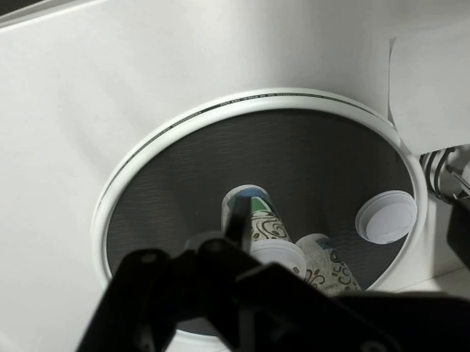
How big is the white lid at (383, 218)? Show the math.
True span: about 8.8 cm
Edges: (357, 232), (415, 203)
Span in pixels = sqrt((415 - 357)^2 + (232 - 203)^2) = 65 px
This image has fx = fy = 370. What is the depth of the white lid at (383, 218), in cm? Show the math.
Distance from the camera = focal length * true span / span in pixels = 370 * 8.8 / 65 = 50.1 cm
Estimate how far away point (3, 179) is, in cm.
38.4
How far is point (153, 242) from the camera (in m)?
0.455
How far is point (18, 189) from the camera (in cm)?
39.4
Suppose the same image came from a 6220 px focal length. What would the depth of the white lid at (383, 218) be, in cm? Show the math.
Distance from the camera = focal length * true span / span in pixels = 6220 * 8.8 / 65 = 842.1 cm
